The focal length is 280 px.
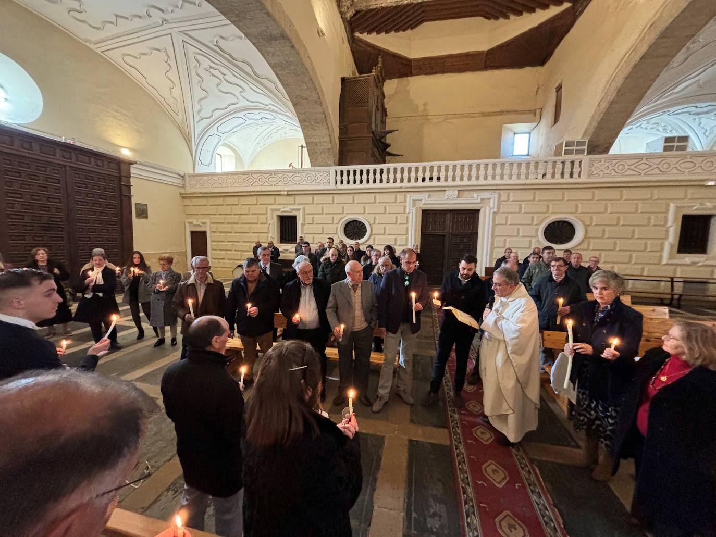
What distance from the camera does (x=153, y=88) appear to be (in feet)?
36.1

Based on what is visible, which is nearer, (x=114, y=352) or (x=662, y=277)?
(x=114, y=352)

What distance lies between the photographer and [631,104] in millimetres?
8336

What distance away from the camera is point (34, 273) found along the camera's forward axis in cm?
173

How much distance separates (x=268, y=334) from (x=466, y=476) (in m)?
2.60

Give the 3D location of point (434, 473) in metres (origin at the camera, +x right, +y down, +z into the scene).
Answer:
(0.64, 1.72, 2.33)

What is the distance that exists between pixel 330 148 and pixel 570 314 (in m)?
9.95

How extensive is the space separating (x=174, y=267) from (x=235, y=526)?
1334cm

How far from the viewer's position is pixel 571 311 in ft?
8.49

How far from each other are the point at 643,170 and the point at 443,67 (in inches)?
398

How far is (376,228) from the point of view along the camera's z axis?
10688 mm

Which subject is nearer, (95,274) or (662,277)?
(95,274)

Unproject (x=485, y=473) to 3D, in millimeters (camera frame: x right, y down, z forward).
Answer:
(1073, 1725, 2334)

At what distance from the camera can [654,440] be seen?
5.24ft

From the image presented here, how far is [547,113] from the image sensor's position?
12469 millimetres

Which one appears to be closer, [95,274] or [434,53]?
[95,274]

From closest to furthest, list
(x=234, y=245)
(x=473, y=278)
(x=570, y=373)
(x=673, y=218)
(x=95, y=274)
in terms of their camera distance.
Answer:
(x=570, y=373) → (x=473, y=278) → (x=95, y=274) → (x=673, y=218) → (x=234, y=245)

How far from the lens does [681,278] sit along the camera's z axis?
8.53 metres

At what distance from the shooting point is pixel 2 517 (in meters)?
0.38

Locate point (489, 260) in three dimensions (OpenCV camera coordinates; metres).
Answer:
(4.72, -0.30, 9.95)

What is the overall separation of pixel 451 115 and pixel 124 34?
536 inches

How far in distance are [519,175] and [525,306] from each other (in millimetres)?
8867

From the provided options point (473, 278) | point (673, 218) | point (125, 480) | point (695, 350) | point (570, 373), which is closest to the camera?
point (125, 480)
